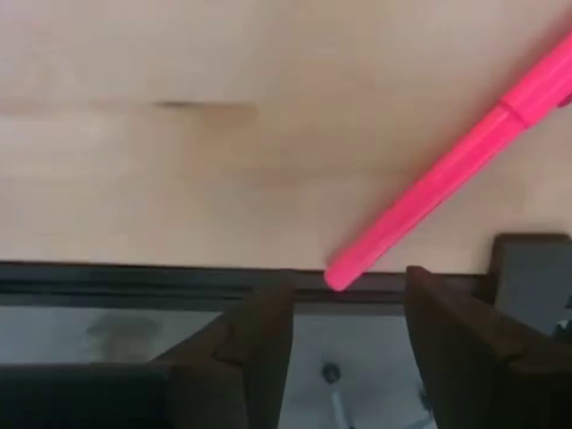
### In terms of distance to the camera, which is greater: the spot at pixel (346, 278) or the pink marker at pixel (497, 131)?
spot at pixel (346, 278)

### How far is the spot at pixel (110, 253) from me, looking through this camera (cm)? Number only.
14.1

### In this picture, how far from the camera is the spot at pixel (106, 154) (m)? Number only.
0.122

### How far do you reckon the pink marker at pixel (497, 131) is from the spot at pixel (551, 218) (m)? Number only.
0.043

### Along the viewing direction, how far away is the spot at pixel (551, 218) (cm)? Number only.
12.3

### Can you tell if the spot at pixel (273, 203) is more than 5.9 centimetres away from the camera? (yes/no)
Yes.

